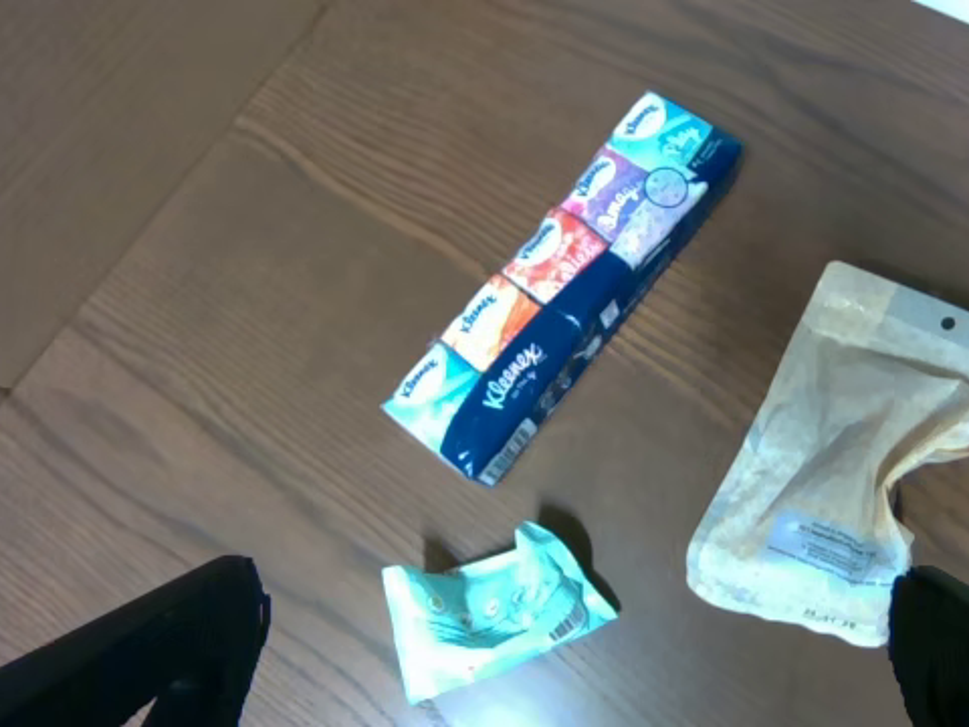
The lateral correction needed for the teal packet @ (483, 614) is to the left.
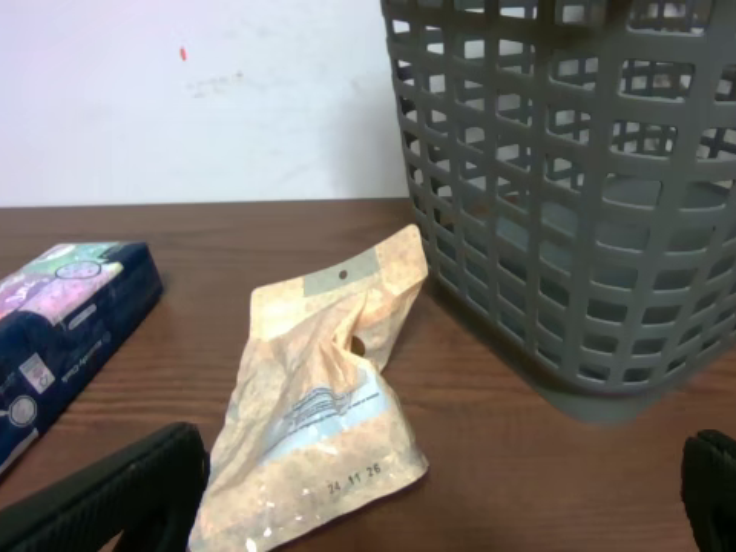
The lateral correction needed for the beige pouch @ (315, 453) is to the left.
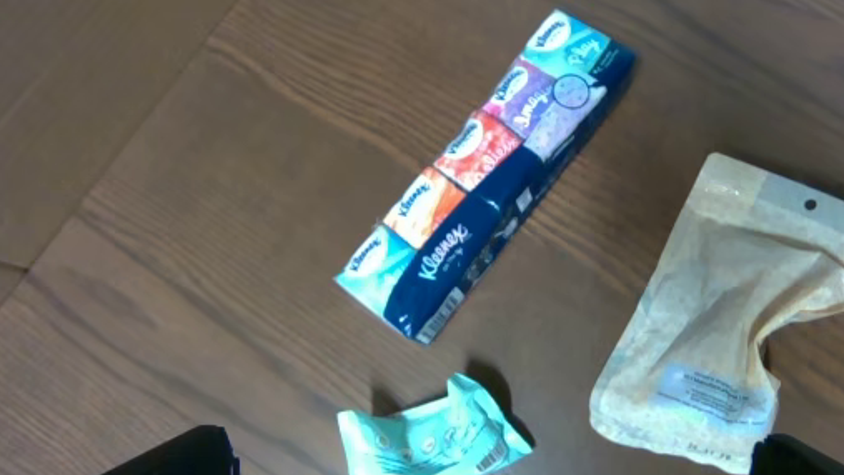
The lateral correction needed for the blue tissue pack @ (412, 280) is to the left.
